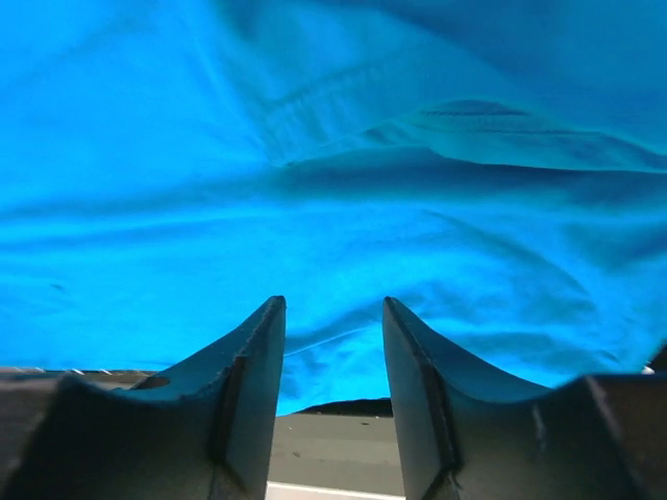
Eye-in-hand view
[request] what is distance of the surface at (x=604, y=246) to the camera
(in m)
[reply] Looks like 0.164m.
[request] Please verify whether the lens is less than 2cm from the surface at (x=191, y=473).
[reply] No
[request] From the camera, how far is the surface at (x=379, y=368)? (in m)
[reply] It's about 0.241m away.
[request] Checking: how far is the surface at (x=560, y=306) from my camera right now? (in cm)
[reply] Looks like 18.6cm.
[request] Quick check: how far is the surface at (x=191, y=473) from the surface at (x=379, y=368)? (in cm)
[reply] About 18.9cm, straight-line.
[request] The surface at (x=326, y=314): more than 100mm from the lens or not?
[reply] Yes
